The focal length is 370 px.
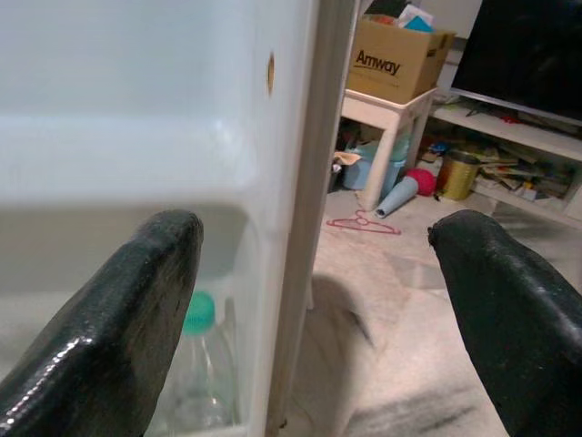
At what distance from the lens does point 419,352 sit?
0.871 metres

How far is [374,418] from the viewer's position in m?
0.747

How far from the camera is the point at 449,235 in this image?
9.2cm

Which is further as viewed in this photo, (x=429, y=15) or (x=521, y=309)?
(x=429, y=15)

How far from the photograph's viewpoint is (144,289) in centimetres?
6.5

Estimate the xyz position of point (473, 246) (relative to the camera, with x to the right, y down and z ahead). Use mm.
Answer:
(41, 7, 82)

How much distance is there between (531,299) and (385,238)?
1.169m

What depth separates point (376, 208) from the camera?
129.5 centimetres

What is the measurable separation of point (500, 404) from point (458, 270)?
0.093 ft

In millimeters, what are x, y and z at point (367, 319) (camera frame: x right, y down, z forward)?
(195, 262, 925)

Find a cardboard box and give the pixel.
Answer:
(396, 60)

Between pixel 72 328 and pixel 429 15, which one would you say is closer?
pixel 72 328

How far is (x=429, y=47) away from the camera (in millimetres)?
1186

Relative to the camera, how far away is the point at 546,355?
0.061 meters

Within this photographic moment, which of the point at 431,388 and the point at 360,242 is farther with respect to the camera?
the point at 360,242

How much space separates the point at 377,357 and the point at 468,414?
8.35 inches

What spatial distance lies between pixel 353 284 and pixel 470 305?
954 mm

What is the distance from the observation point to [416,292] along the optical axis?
101.6cm
